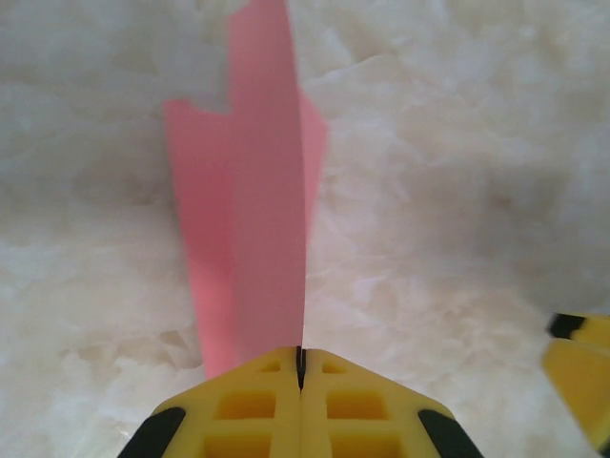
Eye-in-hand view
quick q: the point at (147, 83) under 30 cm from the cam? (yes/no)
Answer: yes
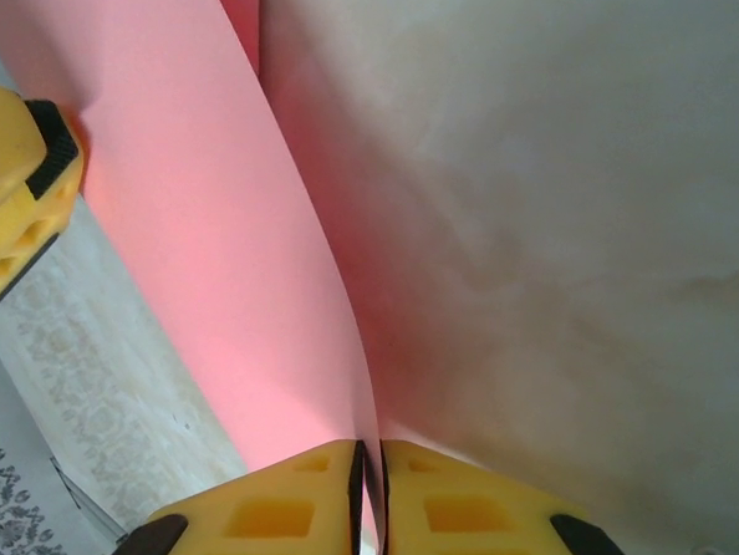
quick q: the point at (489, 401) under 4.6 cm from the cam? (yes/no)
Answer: no
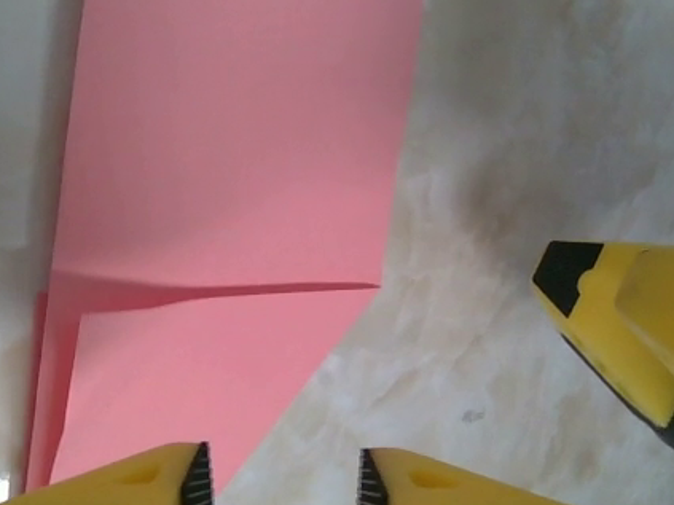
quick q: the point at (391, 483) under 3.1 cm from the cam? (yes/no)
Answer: no
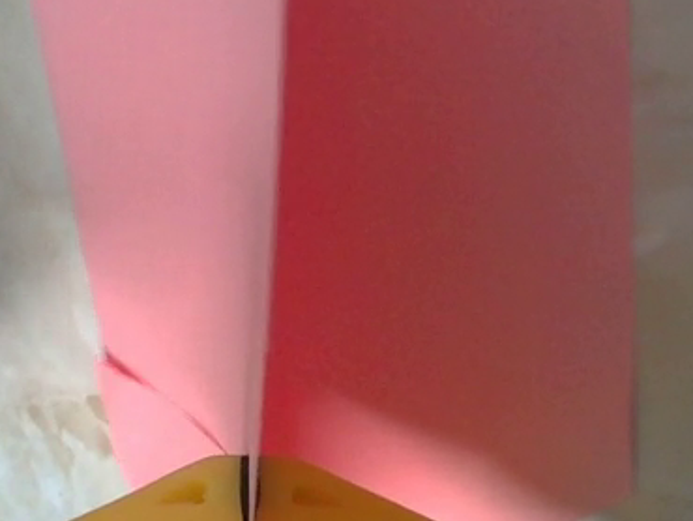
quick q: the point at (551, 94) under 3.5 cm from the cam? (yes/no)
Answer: no
